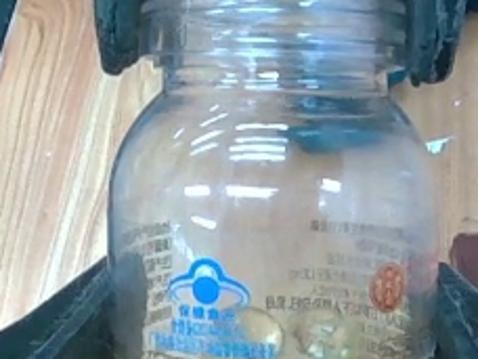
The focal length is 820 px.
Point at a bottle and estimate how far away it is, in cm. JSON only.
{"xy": [273, 231], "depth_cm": 10.4}
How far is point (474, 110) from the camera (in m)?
0.417
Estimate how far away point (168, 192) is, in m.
0.108
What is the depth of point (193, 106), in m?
0.110
